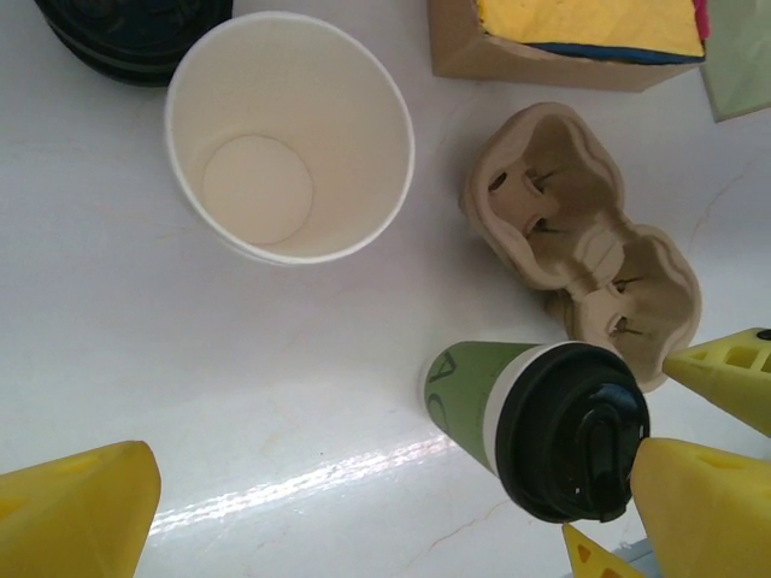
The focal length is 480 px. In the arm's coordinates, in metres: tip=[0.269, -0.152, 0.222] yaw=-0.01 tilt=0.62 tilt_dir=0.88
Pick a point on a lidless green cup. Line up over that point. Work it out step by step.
Lidless green cup: at (290, 137)
Where the gripper would land: (253, 354)
Offset right in the picture ~ 0.016 m
Offset up in the picture ~ 0.119 m
Picture right, in the arm's axes = (cos(yaw), sin(yaw)) = (cos(-0.01), sin(-0.01)) = (1.000, -0.010)
Picture up, in the arm's axes = (-sin(yaw), cos(yaw)) = (0.010, 1.000)
Move = offset right * picture right + offset up * picture up = 0.016 * (1.000, -0.010) + 0.119 * (0.010, 1.000) = (0.017, 0.119) m
Target = tip + move = (0.269, -0.152) + (0.017, 0.119) = (0.286, -0.033) m
Length of the move = sqrt(0.017**2 + 0.119**2) = 0.120 m
Lined up before moving (within 0.02 m)? 0.120 >= 0.02, so no
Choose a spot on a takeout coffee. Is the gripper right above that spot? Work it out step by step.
Takeout coffee: at (482, 403)
Where the gripper would land: (253, 354)
Offset right in the picture ~ 0.101 m
Offset up in the picture ~ -0.022 m
Picture right, in the arm's axes = (cos(yaw), sin(yaw)) = (cos(-0.01), sin(-0.01)) = (1.000, -0.010)
Picture up, in the arm's axes = (-sin(yaw), cos(yaw)) = (0.010, 1.000)
Move = offset right * picture right + offset up * picture up = 0.101 * (1.000, -0.010) + (-0.022) * (0.010, 1.000) = (0.101, -0.023) m
Target = tip + move = (0.269, -0.152) + (0.101, -0.023) = (0.370, -0.175) m
Length of the move = sqrt(0.101**2 + (-0.023)**2) = 0.104 m
Lined up (within 0.02 m)? 0.104 >= 0.02, so no
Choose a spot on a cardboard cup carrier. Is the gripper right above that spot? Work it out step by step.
Cardboard cup carrier: at (578, 241)
Where the gripper would land: (253, 354)
Offset right in the picture ~ 0.201 m
Offset up in the picture ~ 0.068 m
Picture right, in the arm's axes = (cos(yaw), sin(yaw)) = (cos(-0.01), sin(-0.01)) = (1.000, -0.010)
Picture up, in the arm's axes = (-sin(yaw), cos(yaw)) = (0.010, 1.000)
Move = offset right * picture right + offset up * picture up = 0.201 * (1.000, -0.010) + 0.068 * (0.010, 1.000) = (0.202, 0.066) m
Target = tip + move = (0.269, -0.152) + (0.202, 0.066) = (0.471, -0.086) m
Length of the move = sqrt(0.202**2 + 0.066**2) = 0.213 m
Lined up (within 0.02 m)? 0.213 >= 0.02, so no
